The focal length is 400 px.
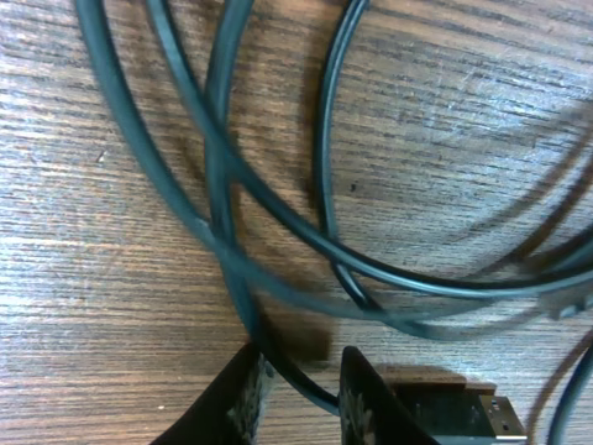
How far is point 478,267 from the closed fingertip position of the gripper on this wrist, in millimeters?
50

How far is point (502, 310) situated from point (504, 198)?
0.034 meters

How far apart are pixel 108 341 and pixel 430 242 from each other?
75 millimetres

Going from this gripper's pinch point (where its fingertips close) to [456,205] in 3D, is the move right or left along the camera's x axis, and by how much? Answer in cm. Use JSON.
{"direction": "right", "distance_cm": 3.5}

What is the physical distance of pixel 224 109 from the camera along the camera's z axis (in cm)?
7.0

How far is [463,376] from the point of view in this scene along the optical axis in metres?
0.114

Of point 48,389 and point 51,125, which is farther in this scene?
point 48,389

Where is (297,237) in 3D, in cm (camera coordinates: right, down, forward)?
(0.0, 0.3, 8.4)

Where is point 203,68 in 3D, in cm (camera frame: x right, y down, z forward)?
(-1.6, -2.6, 6.8)

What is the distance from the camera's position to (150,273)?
8.2 centimetres

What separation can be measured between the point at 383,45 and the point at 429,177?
29mm

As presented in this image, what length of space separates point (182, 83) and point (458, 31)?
0.166ft

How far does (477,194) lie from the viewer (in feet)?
0.291

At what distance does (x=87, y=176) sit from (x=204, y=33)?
0.032 metres

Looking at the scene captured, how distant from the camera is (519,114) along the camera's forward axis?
0.270 ft

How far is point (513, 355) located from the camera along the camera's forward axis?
0.374 feet

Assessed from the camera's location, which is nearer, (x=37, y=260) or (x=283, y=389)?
(x=37, y=260)

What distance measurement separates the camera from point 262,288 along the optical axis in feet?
0.287

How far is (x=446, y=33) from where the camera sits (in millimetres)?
73

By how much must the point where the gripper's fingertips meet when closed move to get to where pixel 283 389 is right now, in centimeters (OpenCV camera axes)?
(-0.4, 0.9, 0.7)

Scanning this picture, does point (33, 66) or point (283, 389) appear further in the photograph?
point (283, 389)

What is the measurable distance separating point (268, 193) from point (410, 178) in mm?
30

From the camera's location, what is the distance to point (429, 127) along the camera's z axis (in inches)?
3.14

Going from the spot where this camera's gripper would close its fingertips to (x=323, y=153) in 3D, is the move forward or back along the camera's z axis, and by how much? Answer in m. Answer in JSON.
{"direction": "back", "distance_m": 0.019}

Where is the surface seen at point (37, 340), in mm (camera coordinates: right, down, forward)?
(-53, 24, 83)
